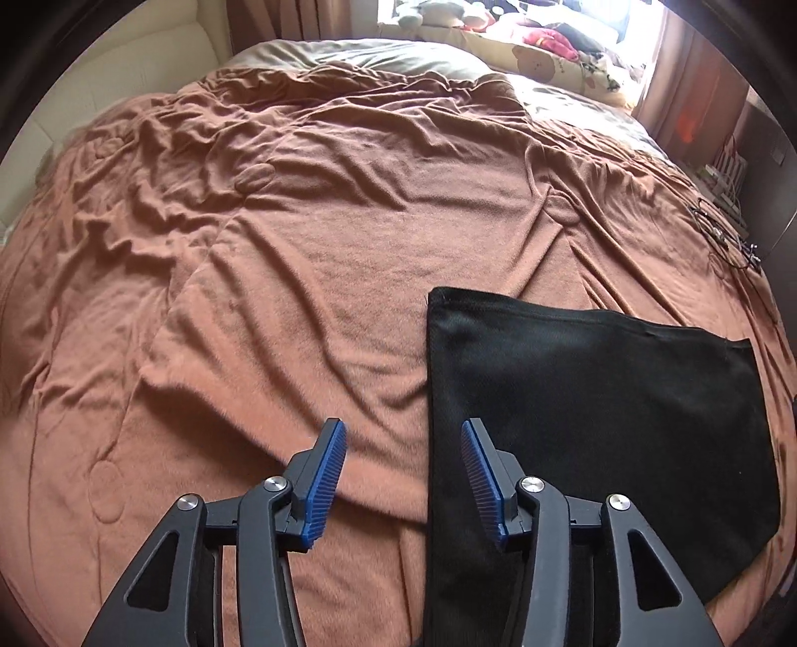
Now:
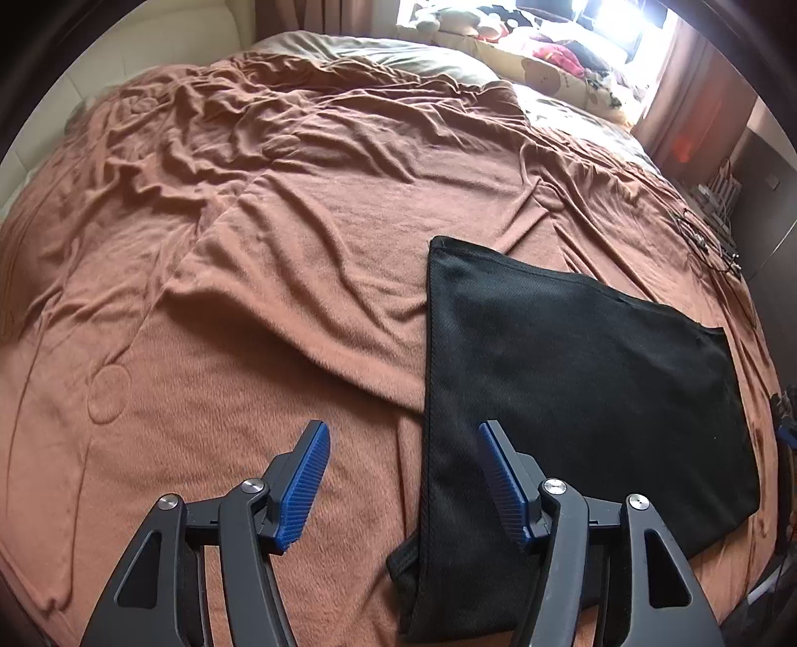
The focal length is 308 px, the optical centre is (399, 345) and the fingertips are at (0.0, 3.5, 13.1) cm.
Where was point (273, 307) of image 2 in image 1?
[250, 405]
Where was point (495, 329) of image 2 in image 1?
[509, 408]
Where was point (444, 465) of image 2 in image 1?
[449, 583]
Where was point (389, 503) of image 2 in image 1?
[394, 611]
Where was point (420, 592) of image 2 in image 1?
out of view
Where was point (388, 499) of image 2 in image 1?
[393, 608]
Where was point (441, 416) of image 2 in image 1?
[446, 524]
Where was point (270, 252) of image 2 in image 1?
[245, 325]
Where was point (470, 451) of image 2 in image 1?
[477, 562]
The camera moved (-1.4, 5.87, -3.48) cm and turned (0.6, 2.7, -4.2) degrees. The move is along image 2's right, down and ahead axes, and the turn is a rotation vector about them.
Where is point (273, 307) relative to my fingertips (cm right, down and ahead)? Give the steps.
In image 1: (250, 405)
Lens distortion: too large to triangulate
Estimated depth ≈ 20.0 cm
Right of the camera ≈ -8.8 cm
Down from the camera ≈ -2.6 cm
Offset = (right, down, depth) - fingertips = (-8.8, -2.6, 20.0) - (0.0, 3.5, 13.1) = (-8.8, -6.1, 6.9) cm
Would closing now pinch that exact spot? no
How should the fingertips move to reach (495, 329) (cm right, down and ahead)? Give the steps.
In image 1: (509, 408)
Lens distortion: small
With the camera's turn undone = (509, 408) rotated by (-0.6, -2.7, 4.2) degrees = (488, 418)
Shift in y = 418 - 329 = 89 px
Pixels from centre = 418 - 345 = 73 px
Depth = (focal length * move down - pixels from centre * move ahead) / shift = (308 * 5.87 - 73 * (-3.48)) / 89 = (1807.96 - (-254.04)) / 89 = 2062 / 89 = 23.2 cm
Right of the camera ≈ 7.5 cm
Down from the camera ≈ -1.2 cm
Offset = (right, down, depth) - fingertips = (7.5, -1.2, 23.2) - (0.0, 3.5, 13.1) = (7.5, -4.7, 10.1) cm
Would closing now pinch that exact spot? no
